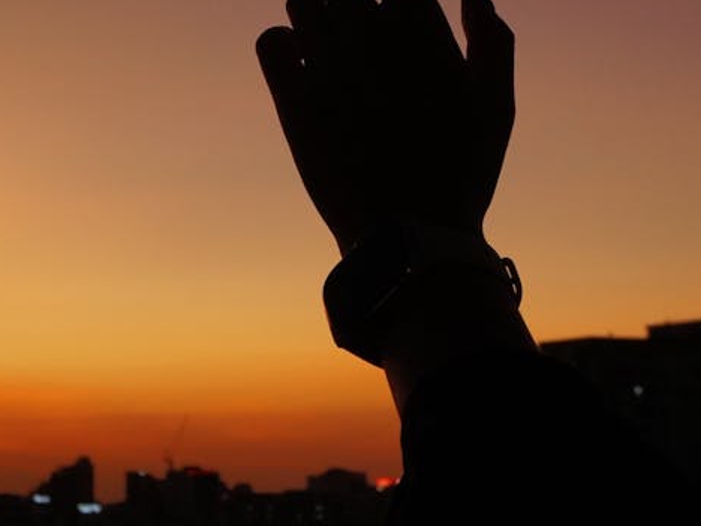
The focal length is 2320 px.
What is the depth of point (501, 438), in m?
0.87
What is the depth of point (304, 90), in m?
1.13
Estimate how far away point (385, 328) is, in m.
1.01
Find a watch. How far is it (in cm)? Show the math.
Location: (393, 273)
Edge pixels: (325, 310), (484, 239)
Span in the image = sqrt((484 - 325)^2 + (310 - 239)^2) = 174 px
Physical span ≈ 7.6 cm
Distance = focal length * physical span / span in the image = 2320 * 7.6 / 174 = 101.3 cm
